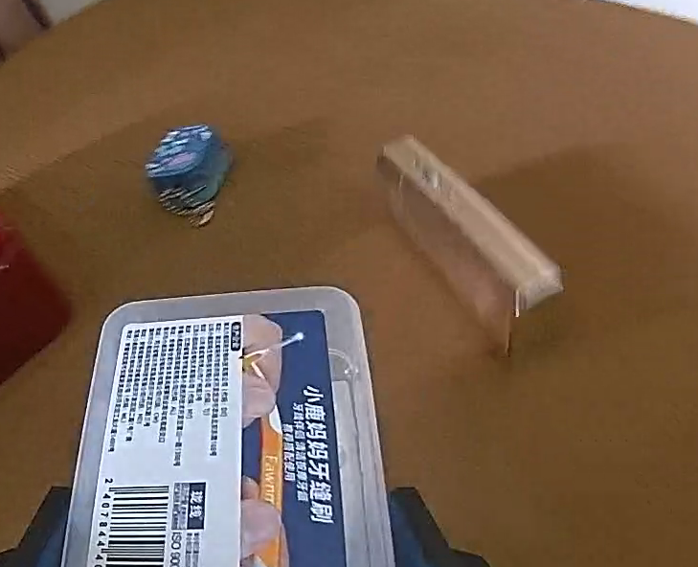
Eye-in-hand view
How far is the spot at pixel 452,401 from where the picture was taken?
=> 6.4 inches
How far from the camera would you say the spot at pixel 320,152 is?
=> 10.5 inches
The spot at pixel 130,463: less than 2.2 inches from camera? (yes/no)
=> no
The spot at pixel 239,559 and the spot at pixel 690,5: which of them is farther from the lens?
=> the spot at pixel 690,5
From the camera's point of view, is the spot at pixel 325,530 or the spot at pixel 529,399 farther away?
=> the spot at pixel 529,399
